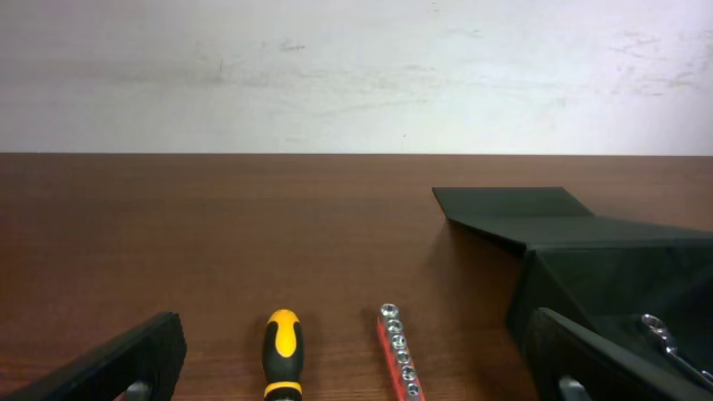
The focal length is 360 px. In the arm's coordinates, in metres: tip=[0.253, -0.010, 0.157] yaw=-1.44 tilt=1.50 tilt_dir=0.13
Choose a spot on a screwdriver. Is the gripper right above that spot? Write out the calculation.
Screwdriver: pixel (283, 346)
Going straight down, the gripper lands: below the image
Gap right in the image: about -0.045 m
Gap up in the image: about 0.101 m
Image right, in the arm's axes = (cos(yaw), sin(yaw)) = (cos(-1.44), sin(-1.44)) = (0.130, -0.991)
Image up, in the arm's axes = (-sin(yaw), cos(yaw)) = (0.991, 0.130)
Move = gap right * image right + gap up * image up = -0.045 * (0.130, -0.991) + 0.101 * (0.991, 0.130) = (0.094, 0.058) m
Goal = tip + move = (0.253, -0.010) + (0.094, 0.058) = (0.347, 0.048) m
Length of the move = sqrt(0.094^2 + 0.058^2) = 0.110 m
Lined up (within 0.02 m)? 0.110 >= 0.02, so no
